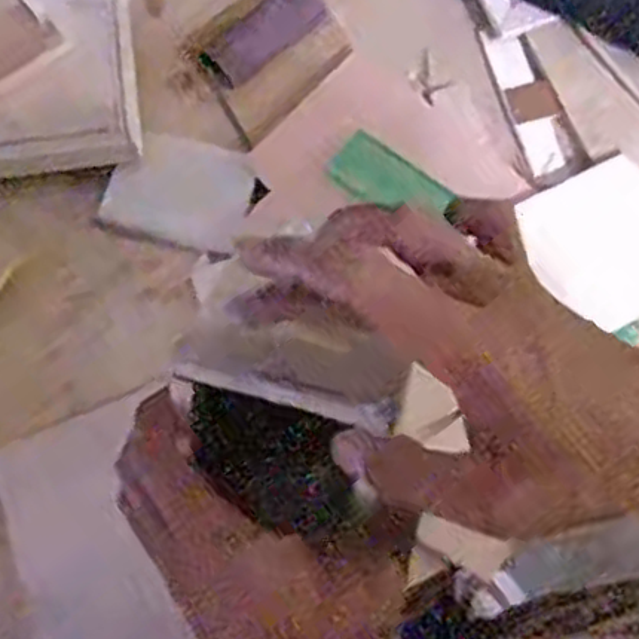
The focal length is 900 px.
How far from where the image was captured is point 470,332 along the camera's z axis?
0.335m

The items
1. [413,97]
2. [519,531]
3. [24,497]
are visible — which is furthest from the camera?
[413,97]

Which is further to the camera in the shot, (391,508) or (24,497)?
(24,497)

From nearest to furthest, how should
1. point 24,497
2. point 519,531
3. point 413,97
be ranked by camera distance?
point 519,531, point 24,497, point 413,97

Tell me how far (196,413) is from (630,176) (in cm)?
45.5

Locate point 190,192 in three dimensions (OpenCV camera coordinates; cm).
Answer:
(-9.6, -9.5, 67.1)

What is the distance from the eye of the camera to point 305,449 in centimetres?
35.0

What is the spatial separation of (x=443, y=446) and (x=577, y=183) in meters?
0.410

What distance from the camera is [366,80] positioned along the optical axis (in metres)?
0.700

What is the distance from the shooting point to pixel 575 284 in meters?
0.682

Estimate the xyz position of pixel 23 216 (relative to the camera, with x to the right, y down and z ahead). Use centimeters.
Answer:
(-21.7, -7.6, 65.6)

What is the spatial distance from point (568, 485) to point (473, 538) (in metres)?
0.040

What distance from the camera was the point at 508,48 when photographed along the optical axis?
0.710m

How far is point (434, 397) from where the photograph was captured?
0.343m

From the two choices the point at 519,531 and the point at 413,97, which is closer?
the point at 519,531

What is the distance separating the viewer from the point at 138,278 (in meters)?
0.669

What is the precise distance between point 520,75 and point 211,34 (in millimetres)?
246

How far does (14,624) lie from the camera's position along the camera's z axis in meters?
0.610

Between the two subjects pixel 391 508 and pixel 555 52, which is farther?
pixel 555 52

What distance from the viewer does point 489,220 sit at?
344 mm

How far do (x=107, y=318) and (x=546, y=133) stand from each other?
36.4 cm

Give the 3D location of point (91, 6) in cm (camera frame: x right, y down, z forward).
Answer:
(-16.6, -22.8, 64.9)

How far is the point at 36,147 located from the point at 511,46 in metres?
0.374
